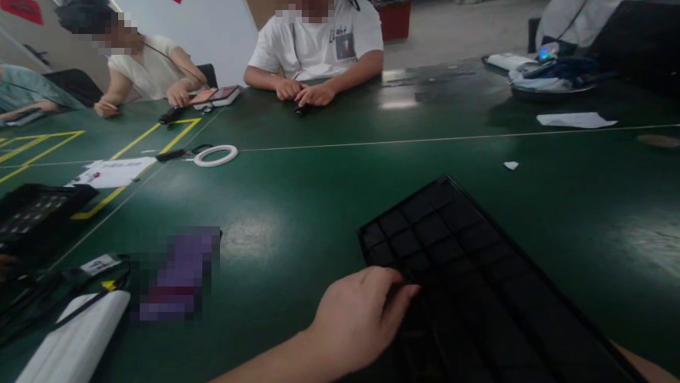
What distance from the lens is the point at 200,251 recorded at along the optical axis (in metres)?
0.390

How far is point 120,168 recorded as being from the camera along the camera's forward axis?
620 millimetres

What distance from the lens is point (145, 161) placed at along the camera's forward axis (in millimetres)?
623

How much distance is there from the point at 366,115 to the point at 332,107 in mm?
135

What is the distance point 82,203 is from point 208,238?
1.140 ft

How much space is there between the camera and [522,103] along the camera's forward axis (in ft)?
1.989

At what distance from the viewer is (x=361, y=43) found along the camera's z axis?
2.812ft

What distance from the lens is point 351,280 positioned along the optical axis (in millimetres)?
236

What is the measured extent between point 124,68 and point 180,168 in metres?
1.210

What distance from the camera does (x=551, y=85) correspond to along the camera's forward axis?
557mm

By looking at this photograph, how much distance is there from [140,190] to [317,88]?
61.7 centimetres

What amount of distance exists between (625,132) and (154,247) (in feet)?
2.962

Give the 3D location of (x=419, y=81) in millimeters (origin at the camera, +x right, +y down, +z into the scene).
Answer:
(271, -499, 807)

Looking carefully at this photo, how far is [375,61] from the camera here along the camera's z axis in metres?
0.860

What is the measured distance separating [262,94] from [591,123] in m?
0.985

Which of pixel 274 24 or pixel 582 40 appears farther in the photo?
pixel 582 40

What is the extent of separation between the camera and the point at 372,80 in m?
0.850

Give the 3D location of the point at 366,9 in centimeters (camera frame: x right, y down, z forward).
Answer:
(9.7, -86.6, 80.8)

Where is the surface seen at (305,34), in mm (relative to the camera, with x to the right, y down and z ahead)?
(-137, -827, 888)
